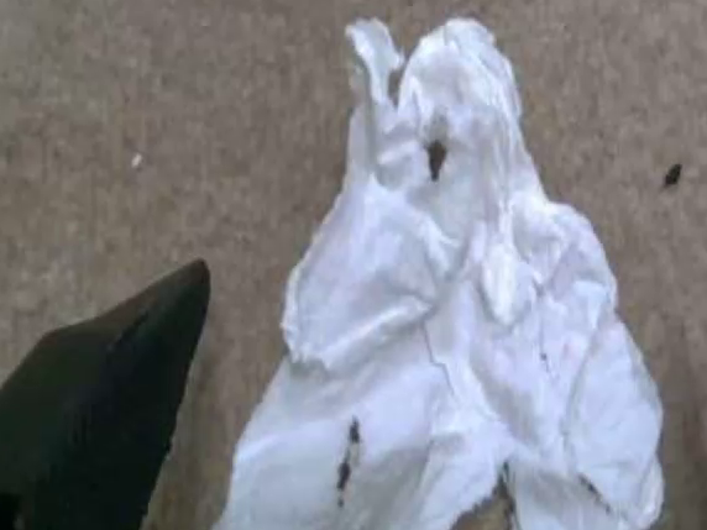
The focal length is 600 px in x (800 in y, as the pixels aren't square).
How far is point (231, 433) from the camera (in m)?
0.123
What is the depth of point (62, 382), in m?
0.083
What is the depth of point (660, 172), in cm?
14.5
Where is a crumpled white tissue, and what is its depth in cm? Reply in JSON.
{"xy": [452, 350], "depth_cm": 11.8}
